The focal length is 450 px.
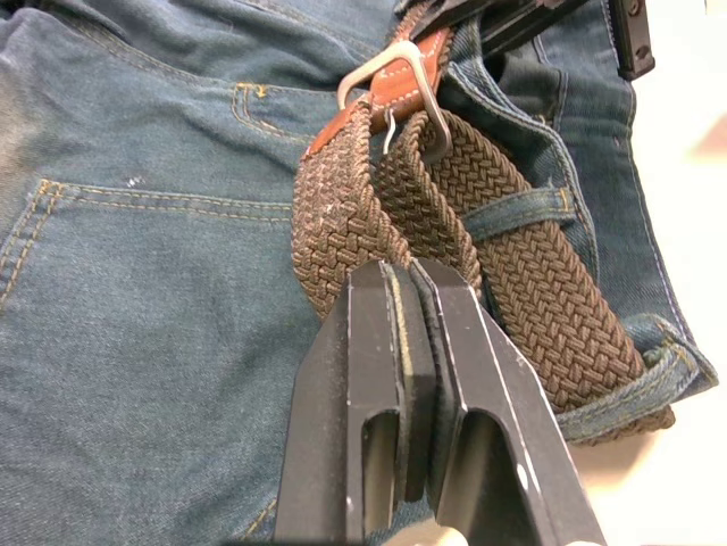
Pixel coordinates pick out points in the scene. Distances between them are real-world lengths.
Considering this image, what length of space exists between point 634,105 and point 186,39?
247 millimetres

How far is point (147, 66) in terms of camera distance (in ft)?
0.800

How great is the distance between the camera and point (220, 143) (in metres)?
0.222

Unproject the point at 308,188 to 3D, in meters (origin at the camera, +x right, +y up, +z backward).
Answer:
(-0.015, 0.023, -0.130)

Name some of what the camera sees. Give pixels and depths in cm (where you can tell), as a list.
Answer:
- small silver rectangular buckle (392, 79): 16.3 cm
- dark brown woven braided belt (454, 216)

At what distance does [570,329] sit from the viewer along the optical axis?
143 mm

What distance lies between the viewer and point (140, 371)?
0.166m

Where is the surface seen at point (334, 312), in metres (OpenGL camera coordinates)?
(-0.004, -0.007, -0.071)

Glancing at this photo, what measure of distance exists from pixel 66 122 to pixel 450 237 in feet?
0.647

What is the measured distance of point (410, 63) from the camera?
0.164 m

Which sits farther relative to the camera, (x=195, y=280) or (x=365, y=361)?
(x=195, y=280)

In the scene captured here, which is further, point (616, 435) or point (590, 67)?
point (590, 67)

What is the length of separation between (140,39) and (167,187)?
10.3cm

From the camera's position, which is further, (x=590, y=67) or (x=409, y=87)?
(x=590, y=67)

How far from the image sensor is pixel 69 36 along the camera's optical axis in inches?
9.14

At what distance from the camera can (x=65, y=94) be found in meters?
0.218

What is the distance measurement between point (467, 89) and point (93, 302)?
16.7cm

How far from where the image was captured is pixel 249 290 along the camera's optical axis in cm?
18.5
